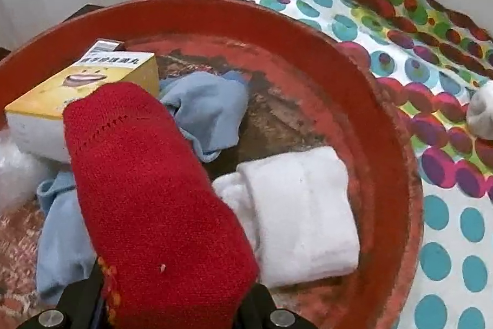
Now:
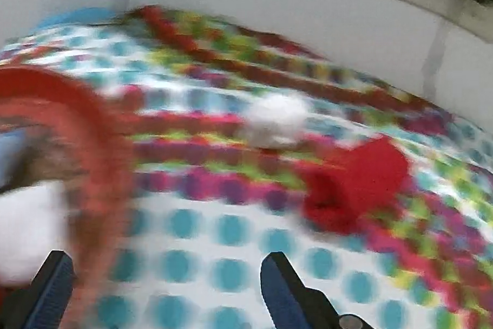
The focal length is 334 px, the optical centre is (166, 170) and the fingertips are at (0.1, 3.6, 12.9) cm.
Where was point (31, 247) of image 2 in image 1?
[319, 237]
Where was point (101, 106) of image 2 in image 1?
[351, 62]
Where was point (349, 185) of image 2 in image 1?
out of view
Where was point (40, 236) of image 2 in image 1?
[331, 223]
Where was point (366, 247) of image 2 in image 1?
out of view
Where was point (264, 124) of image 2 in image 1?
out of view
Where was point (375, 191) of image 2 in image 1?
out of view
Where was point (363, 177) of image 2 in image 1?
out of view
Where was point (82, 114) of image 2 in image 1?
[299, 65]
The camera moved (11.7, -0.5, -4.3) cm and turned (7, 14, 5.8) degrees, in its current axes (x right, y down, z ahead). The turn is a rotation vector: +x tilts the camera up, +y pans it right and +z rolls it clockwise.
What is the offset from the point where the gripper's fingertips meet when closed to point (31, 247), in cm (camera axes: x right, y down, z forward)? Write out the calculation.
Same point in image 1: (319, 237)
Lens distortion: too large to triangulate
Depth by eye ~ 18.4 cm
Right of the camera ~ -8.0 cm
Down from the camera ~ 4.6 cm
Offset = (right, down, depth) - fingertips = (-8.0, 4.6, 18.4) - (0.1, 3.6, 12.9) = (-8.1, 1.0, 5.5) cm
Between the fingers? no
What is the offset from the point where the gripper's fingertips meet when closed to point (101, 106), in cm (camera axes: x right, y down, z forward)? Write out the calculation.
Same point in image 1: (351, 62)
Lens distortion: too large to triangulate
Depth by eye ~ 26.2 cm
Right of the camera ~ -5.2 cm
Down from the camera ~ -5.2 cm
Offset = (right, down, depth) - fingertips = (-5.2, -5.2, 26.2) - (0.1, 3.6, 12.9) = (-5.3, -8.8, 13.3) cm
Between the fingers? no
